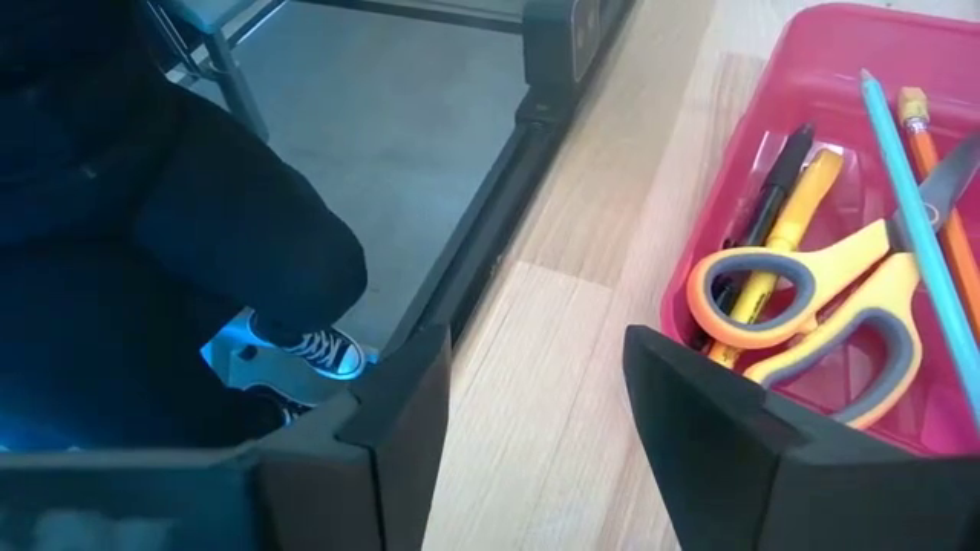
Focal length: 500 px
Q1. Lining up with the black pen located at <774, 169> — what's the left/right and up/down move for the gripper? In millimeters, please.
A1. 119 mm to the right and 23 mm up

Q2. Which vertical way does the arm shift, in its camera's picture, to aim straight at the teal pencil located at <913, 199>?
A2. up

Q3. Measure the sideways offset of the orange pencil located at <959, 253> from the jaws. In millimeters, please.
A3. 169 mm to the right

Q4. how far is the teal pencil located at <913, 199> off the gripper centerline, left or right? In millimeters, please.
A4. 153 mm to the right

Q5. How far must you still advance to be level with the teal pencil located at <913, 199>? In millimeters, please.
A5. about 92 mm

